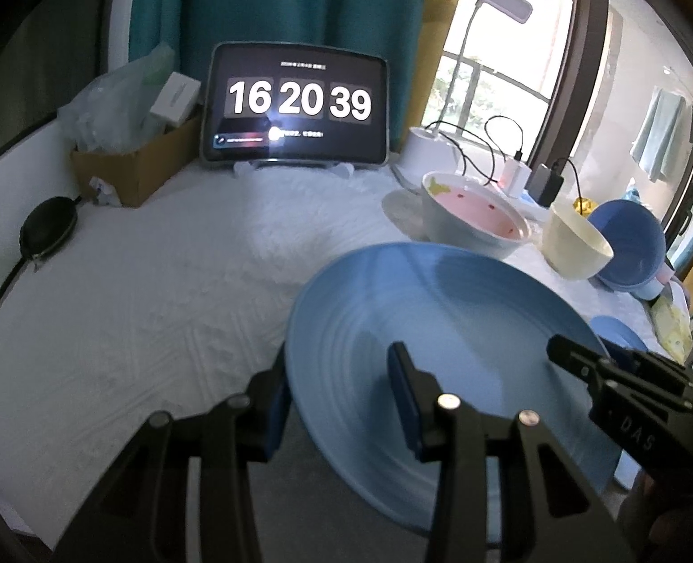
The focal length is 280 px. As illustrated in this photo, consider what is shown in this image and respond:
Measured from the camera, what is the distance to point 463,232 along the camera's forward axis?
0.205m

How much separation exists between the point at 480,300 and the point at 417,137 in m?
0.266

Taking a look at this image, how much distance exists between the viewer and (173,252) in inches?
7.66

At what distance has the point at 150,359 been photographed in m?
0.132

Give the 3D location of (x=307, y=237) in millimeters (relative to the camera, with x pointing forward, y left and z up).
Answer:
(236, 34, 38)

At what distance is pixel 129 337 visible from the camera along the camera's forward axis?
136mm

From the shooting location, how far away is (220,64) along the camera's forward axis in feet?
0.786

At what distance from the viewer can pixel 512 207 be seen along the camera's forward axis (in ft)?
0.836

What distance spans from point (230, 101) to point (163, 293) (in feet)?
0.827

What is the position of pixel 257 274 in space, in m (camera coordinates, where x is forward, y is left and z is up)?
(0.196, 0.066, 0.005)

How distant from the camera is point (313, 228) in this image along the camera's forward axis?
0.246m

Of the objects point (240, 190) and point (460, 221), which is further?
point (240, 190)

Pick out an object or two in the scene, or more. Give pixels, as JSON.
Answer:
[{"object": "black round pouch", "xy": [47, 225]}]

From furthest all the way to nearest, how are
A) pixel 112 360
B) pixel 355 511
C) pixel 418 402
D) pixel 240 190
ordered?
pixel 240 190, pixel 112 360, pixel 355 511, pixel 418 402

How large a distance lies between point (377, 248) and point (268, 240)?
10.1cm

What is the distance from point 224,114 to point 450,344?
34.0 centimetres

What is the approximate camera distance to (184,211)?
9.20 inches

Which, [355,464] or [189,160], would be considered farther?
[189,160]
